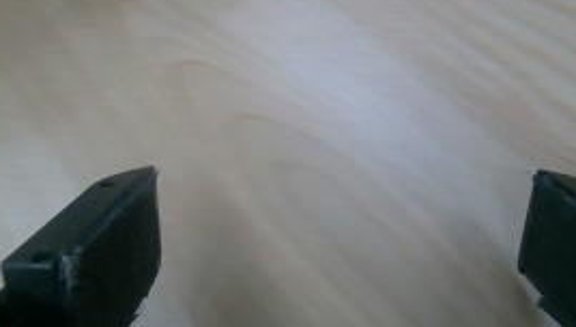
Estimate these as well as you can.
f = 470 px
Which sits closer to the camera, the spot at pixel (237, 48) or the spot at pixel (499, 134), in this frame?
The spot at pixel (499, 134)

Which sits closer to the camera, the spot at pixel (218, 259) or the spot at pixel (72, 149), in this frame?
The spot at pixel (218, 259)

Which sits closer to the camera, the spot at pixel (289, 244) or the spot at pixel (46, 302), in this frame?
The spot at pixel (46, 302)

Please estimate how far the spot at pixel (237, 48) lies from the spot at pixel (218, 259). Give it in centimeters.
7.3 cm

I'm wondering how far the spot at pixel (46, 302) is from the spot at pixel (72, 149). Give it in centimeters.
10.0 cm

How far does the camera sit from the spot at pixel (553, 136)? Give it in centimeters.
13.0 cm

